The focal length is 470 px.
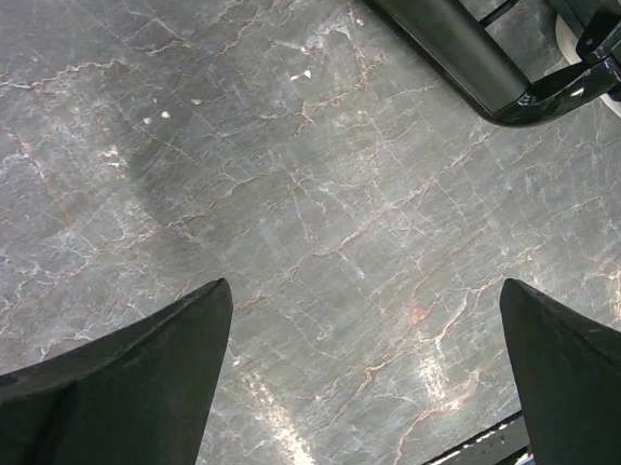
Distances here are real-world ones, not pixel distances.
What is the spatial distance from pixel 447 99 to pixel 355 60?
51 mm

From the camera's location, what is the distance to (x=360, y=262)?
9.82 inches

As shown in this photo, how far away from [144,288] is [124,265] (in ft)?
0.047

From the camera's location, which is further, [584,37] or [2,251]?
[2,251]

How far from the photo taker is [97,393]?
8.0 centimetres

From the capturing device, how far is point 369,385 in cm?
29.0

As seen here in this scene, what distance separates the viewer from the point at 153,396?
0.100m

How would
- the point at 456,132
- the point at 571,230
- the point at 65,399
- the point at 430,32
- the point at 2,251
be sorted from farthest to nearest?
the point at 571,230
the point at 456,132
the point at 2,251
the point at 430,32
the point at 65,399

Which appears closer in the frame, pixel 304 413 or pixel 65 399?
pixel 65 399

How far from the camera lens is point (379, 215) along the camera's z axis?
240 millimetres

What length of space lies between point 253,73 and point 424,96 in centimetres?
8.1

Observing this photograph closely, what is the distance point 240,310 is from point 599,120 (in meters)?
0.227

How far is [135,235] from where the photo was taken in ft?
0.705

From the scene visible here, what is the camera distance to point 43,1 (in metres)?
0.173

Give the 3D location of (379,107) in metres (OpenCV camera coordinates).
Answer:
(0.033, -0.059, 0.216)

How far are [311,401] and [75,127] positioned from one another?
7.53 inches

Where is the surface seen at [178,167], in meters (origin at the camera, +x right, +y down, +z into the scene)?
(-0.055, -0.028, 0.207)

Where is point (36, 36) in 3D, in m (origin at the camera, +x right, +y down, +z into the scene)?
(-0.096, -0.069, 0.176)

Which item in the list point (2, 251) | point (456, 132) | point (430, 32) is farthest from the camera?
point (456, 132)

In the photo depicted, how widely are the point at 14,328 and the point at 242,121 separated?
0.134 m

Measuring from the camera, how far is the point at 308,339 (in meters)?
0.262

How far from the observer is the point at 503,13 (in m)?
0.209

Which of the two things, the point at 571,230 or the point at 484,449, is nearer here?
the point at 571,230
